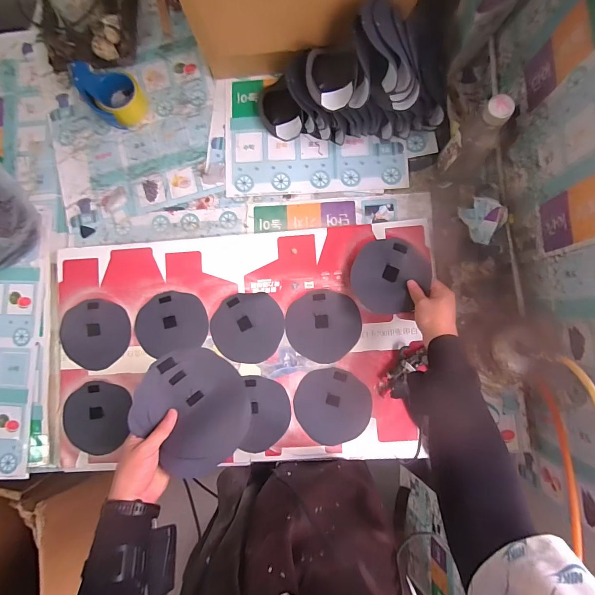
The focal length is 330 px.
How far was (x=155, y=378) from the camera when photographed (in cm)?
51.6

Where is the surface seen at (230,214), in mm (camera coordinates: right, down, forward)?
(-146, -178, 723)

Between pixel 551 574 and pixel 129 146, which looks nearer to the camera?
pixel 551 574

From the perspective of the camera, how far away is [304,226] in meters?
0.716

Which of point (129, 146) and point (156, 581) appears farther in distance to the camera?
point (129, 146)

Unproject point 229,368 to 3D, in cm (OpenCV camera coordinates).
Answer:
(-11.0, 11.4, 54.0)

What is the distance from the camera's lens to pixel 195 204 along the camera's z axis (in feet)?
2.387

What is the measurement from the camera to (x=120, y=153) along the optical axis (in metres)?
0.759

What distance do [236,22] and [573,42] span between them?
548 millimetres

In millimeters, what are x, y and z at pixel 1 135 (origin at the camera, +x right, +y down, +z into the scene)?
(-714, -391, 806)

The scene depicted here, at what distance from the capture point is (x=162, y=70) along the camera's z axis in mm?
786

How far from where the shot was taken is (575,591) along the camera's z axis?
0.228m

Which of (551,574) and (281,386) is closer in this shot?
(551,574)

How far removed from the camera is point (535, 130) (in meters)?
0.605

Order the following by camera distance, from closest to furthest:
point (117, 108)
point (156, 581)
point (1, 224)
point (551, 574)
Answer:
1. point (551, 574)
2. point (156, 581)
3. point (1, 224)
4. point (117, 108)

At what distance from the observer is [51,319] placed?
28.60 inches

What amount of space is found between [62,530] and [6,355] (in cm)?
52.8

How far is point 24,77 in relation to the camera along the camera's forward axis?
80.0 cm

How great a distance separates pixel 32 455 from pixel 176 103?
829 mm

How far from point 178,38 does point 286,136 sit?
372mm

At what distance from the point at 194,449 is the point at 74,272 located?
0.477 metres

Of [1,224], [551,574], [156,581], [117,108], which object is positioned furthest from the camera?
[117,108]

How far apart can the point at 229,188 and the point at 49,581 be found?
42.91 inches
